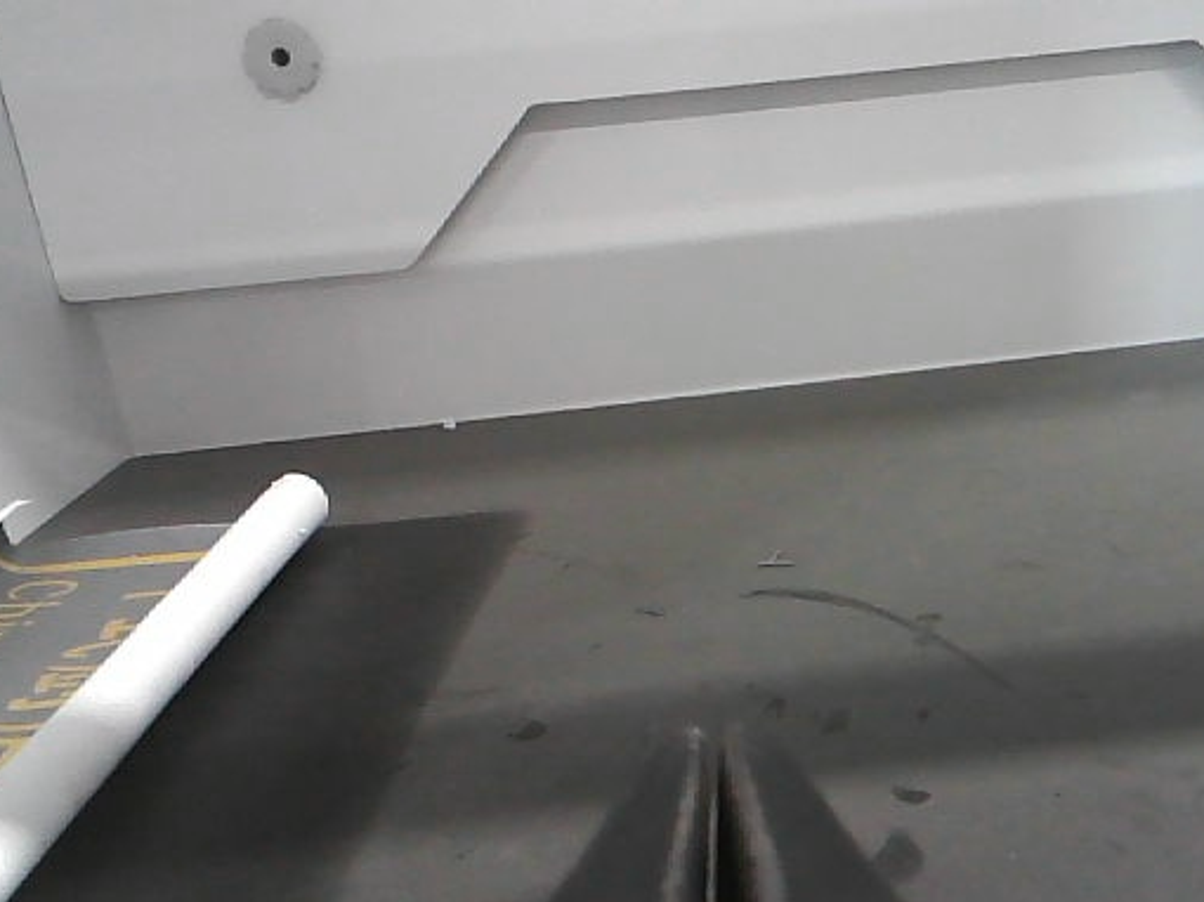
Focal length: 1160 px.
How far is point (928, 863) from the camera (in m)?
0.39
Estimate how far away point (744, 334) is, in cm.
97.0
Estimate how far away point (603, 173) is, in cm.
91.3
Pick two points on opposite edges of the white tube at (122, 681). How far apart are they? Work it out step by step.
Actual span ≈ 3.0 cm
Opposite edges: (102, 665), (159, 712)
Apparent span = √((159 − 102)² + (712 − 665)²) = 74 px
